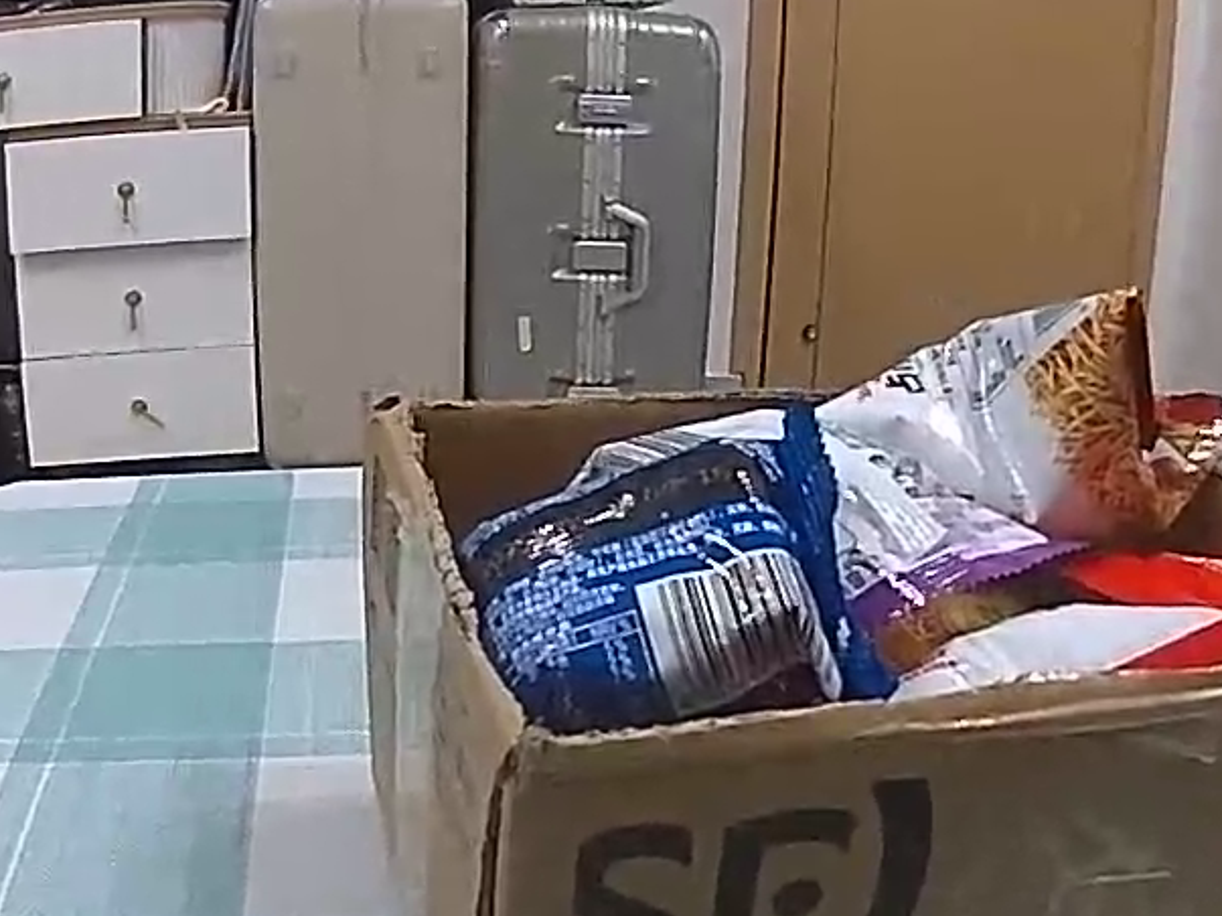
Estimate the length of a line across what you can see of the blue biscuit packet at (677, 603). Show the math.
Physical size ~ 6.2 cm
Endpoints: (495, 661), (833, 554)
Apparent size = sqrt((833 - 495)**2 + (661 - 554)**2) = 355 px
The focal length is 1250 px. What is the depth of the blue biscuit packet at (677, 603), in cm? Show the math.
Distance from the camera = focal length * physical size / apparent size = 1250 * 6.2 / 355 = 21.8 cm
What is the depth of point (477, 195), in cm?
231.2
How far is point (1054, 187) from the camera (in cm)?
318.2
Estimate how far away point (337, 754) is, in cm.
42.5
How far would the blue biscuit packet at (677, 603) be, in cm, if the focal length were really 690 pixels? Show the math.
Distance from the camera = focal length * physical size / apparent size = 690 * 6.2 / 355 = 12.1 cm
